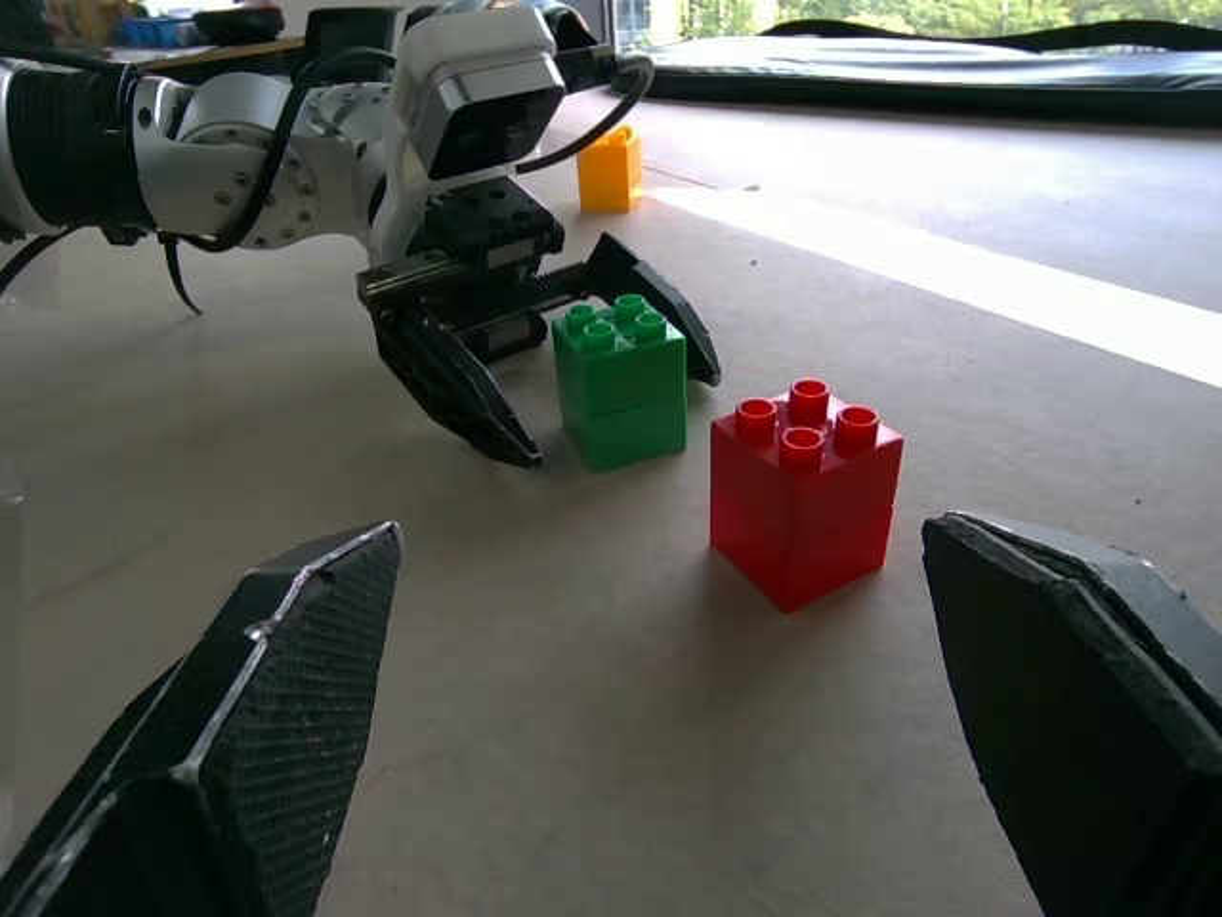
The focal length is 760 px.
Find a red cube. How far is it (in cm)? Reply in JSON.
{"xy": [804, 463], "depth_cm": 15.9}
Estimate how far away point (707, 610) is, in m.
0.18
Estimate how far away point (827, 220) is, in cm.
39.8
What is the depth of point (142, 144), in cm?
28.3
